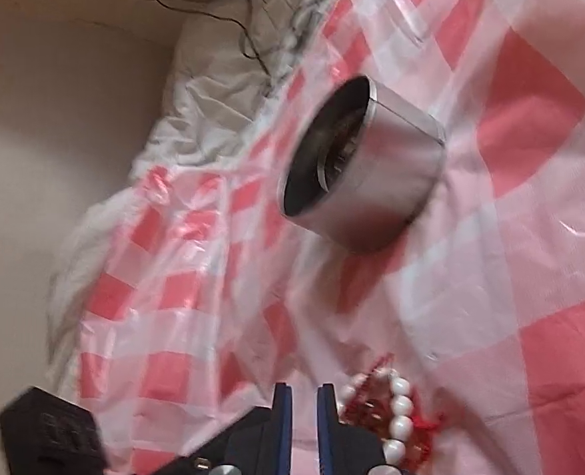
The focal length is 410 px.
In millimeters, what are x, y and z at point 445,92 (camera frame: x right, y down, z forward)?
(85, -85, 213)

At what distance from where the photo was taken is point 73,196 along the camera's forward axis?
898 millimetres

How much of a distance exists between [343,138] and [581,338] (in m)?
0.203

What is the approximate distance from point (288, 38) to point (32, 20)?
1.021m

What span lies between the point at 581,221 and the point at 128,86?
1.225 metres

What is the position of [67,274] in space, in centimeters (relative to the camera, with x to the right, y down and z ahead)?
(-34.0, 4.5, 55.3)

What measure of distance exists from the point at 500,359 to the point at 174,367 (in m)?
0.375

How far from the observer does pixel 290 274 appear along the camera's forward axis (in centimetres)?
30.8

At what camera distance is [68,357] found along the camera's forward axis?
52.0 centimetres

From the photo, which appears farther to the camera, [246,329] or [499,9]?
[246,329]

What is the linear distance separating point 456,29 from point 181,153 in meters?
0.609

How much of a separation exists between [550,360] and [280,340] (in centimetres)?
22.4

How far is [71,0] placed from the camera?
1.051m

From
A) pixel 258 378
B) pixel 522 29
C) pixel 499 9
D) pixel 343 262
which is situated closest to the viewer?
pixel 522 29

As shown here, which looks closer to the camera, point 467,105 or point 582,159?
point 582,159

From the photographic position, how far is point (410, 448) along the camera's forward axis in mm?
137

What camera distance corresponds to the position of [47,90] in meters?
0.975

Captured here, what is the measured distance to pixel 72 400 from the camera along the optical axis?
46.4 cm

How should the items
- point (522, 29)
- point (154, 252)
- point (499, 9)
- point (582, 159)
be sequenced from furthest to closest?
point (154, 252)
point (499, 9)
point (522, 29)
point (582, 159)

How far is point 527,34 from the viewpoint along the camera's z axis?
132mm

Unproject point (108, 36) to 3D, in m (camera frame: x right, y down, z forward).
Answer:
(-0.596, -0.677, 1.133)

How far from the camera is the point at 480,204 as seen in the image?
5.93 inches

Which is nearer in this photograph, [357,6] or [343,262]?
[343,262]
